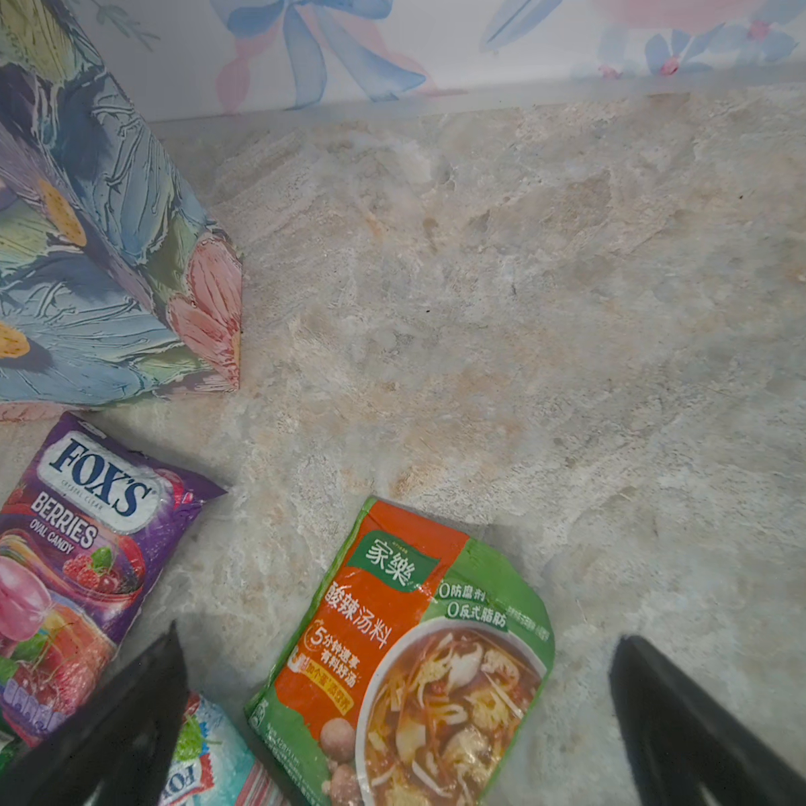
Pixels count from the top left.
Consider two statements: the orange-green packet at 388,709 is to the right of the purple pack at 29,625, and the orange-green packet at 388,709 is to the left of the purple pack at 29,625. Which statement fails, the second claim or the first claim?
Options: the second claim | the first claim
the second claim

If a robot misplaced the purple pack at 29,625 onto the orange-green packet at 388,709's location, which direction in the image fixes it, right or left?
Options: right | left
left

